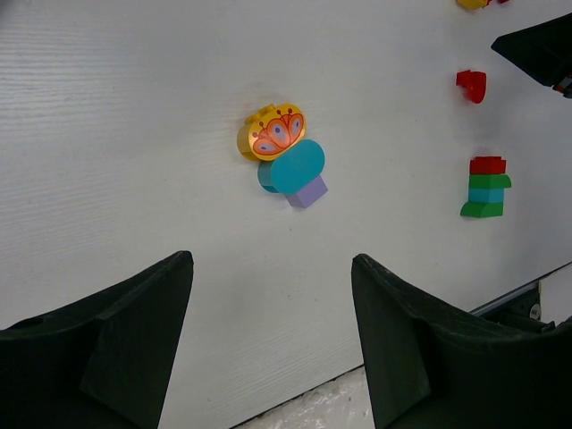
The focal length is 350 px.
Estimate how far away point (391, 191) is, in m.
0.424
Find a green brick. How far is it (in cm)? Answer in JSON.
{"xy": [477, 180], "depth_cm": 47.4}
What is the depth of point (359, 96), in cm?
38.9
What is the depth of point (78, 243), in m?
0.284
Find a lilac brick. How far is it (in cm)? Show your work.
Pixel: (316, 188)
Edges: (290, 204), (325, 185)
Span in the image = √((325 − 290)² + (204 − 185)²) = 40 px
Real span ≈ 3.9 cm
Depth = focal length × real span / span in the image = 350 × 3.9 / 40 = 34.1 cm
